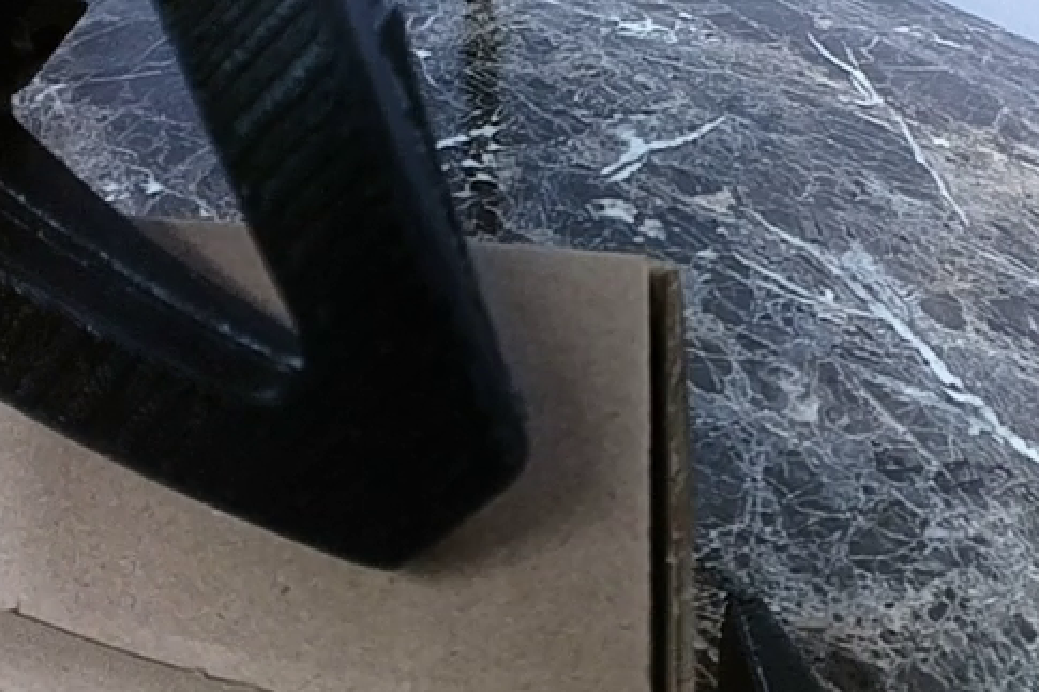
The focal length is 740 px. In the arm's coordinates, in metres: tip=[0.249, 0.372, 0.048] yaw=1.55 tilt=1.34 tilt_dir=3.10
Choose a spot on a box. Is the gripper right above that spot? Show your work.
Box: pixel (136, 626)
Going straight down, the gripper lands at: (621, 628)
Error right in the image ≈ -0.046 m
Error up in the image ≈ -0.023 m
Image right, in the arm's axes = (cos(yaw), sin(yaw)) = (cos(1.55), sin(1.55)) = (0.021, 1.000)
Image up, in the arm's axes = (-sin(yaw), cos(yaw)) = (-1.000, 0.021)
Move = error right * image right + error up * image up = -0.046 * (0.021, 1.000) + (-0.023) * (-1.000, 0.021) = (0.022, -0.046) m
Goal = tip + move = (0.249, 0.372) + (0.022, -0.046) = (0.271, 0.326) m
Length of the move = sqrt(0.022^2 + (-0.046)^2) = 0.051 m
Lined up (within 0.02 m)? 0.051 >= 0.02, so no
